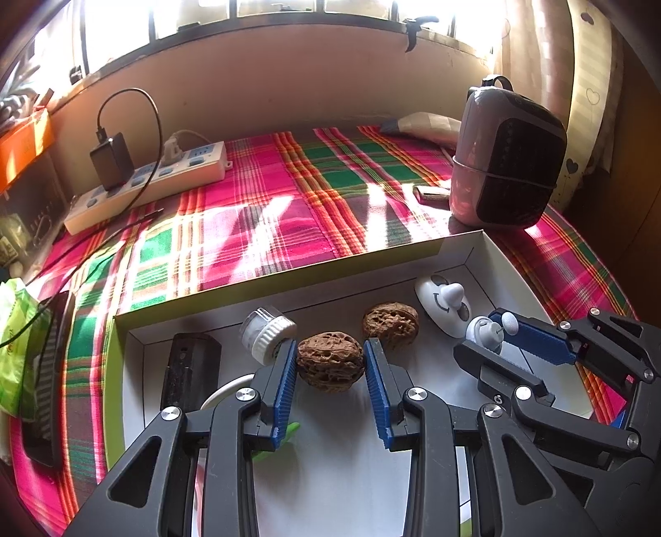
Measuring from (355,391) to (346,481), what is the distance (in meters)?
0.048

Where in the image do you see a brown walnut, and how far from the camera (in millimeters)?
[331, 360], 103 millimeters

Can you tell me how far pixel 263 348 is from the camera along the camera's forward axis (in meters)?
0.109

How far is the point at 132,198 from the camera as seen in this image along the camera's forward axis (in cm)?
22.2

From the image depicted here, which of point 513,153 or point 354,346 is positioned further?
point 513,153

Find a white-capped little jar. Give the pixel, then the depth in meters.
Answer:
(267, 331), 0.112 meters

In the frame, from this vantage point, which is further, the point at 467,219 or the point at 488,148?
the point at 467,219

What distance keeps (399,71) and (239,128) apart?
0.306m

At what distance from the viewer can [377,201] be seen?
223 millimetres

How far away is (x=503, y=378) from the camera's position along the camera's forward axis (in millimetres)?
88

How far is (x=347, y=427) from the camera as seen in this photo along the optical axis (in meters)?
0.109

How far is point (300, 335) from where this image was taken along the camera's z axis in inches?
5.50

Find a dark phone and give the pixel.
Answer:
(46,372)

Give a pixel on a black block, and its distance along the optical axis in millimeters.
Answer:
(190, 370), 103 millimeters

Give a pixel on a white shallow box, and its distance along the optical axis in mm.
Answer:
(256, 289), 126 mm

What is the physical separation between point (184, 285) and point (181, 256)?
0.032 m

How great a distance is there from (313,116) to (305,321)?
1.257ft

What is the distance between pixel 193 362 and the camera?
4.18 inches

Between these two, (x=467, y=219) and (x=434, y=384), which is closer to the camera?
(x=434, y=384)

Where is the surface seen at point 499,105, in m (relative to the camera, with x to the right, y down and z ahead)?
(0.121, -0.126, 0.119)

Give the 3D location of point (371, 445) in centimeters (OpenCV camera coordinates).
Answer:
(2.0, 8.0, 10.4)

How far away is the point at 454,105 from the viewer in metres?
0.405

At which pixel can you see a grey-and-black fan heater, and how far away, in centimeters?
[508, 157], 14.3 centimeters
